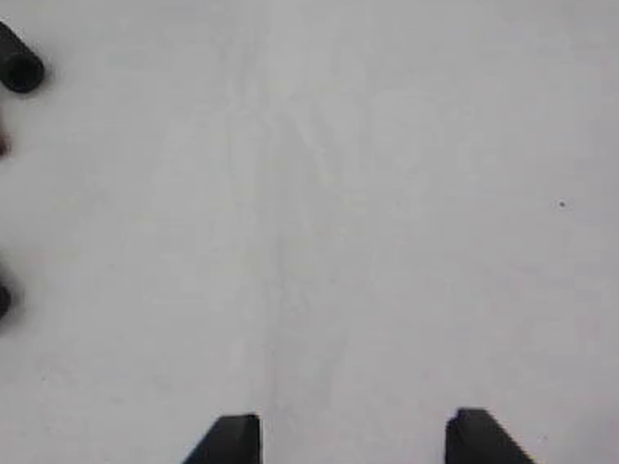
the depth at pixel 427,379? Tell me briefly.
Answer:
About 24.6 centimeters.
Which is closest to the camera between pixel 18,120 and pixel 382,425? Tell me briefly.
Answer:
pixel 382,425
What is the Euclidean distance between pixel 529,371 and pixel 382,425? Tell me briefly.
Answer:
Roughly 4.8 centimeters in a straight line.
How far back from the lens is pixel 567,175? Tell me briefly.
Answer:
Approximately 28.3 centimeters.
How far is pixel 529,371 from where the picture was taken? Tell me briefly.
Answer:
Around 24.3 centimeters.
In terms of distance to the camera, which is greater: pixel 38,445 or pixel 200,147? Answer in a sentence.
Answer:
I'd go with pixel 200,147.
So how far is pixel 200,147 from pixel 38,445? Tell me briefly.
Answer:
12.4 centimeters
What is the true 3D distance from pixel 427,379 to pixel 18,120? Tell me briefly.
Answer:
Approximately 20.2 centimeters.
